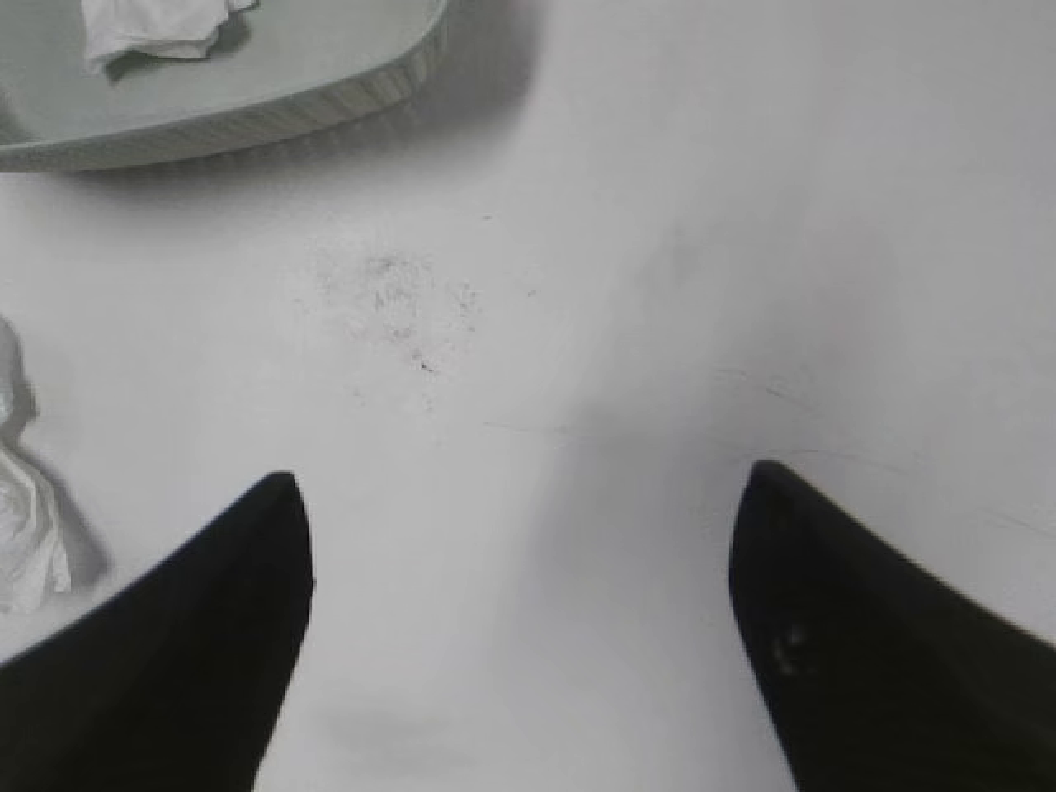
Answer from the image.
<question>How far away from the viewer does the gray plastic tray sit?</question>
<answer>0.312 m.</answer>
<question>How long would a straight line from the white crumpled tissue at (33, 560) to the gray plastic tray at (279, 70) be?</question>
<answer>0.212 m.</answer>
